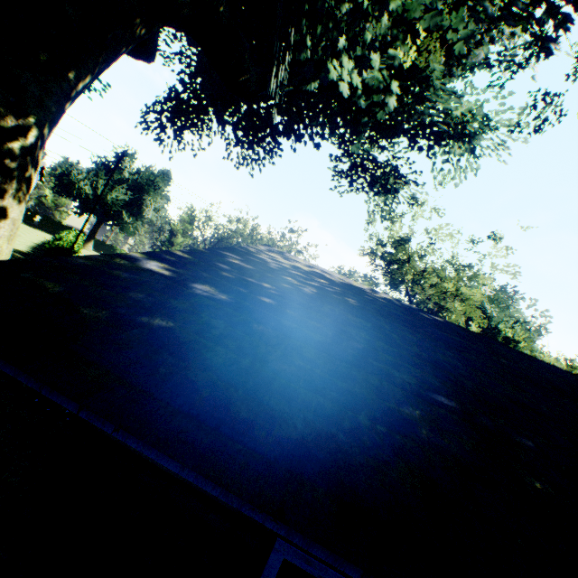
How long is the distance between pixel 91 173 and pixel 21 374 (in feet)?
260

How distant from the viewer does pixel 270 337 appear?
8.54 feet

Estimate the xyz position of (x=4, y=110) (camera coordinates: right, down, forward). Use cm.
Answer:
(-720, -451, 730)

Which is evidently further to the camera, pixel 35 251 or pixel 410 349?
pixel 35 251

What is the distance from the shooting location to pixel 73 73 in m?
8.17

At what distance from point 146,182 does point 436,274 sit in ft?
209

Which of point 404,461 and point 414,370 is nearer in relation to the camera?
point 404,461

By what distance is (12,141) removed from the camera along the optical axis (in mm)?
7496

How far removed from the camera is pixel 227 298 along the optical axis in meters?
3.11

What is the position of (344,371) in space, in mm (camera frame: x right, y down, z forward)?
(482, 717, 2508)

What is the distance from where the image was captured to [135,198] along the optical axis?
213ft

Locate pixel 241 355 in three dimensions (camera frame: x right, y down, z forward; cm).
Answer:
(-35, 49, 213)

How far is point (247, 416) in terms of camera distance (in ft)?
5.14

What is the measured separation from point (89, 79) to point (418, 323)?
11.5 metres

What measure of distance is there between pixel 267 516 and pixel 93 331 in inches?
55.4

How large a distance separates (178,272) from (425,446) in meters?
2.86

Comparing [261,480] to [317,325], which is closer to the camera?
[261,480]

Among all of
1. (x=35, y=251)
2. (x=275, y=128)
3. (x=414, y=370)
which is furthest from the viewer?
(x=35, y=251)

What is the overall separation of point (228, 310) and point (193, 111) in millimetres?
25891

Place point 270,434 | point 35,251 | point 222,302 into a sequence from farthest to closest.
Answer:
1. point 35,251
2. point 222,302
3. point 270,434

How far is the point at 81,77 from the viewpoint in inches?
330

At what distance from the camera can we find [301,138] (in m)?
16.5

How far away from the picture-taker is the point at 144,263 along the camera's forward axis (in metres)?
3.18
